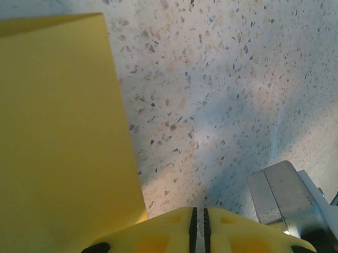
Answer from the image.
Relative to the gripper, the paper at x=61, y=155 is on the left.
